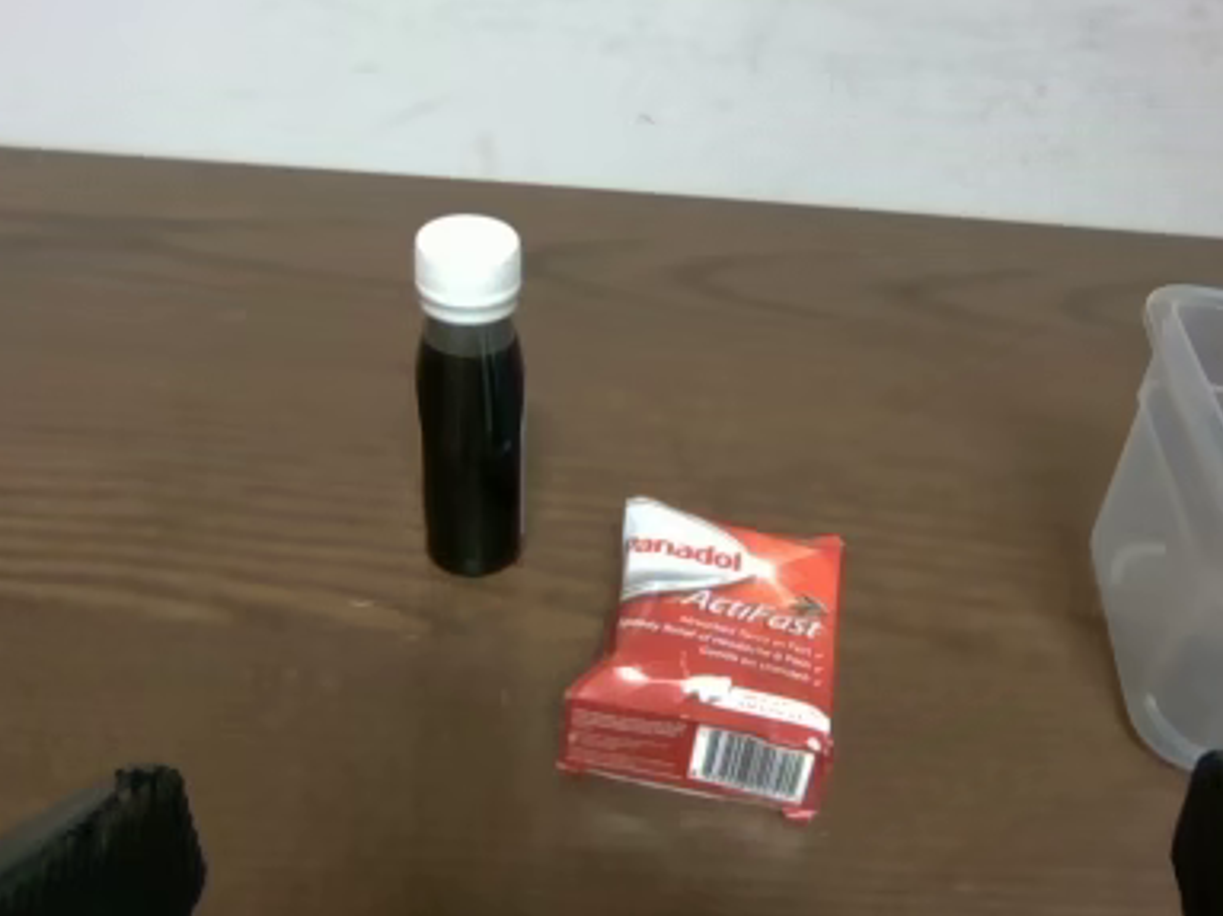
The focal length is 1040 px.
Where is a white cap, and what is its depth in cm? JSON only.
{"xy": [467, 247], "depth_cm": 28.9}
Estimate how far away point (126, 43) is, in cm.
51.7
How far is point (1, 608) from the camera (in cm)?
30.5
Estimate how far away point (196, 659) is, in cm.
30.0
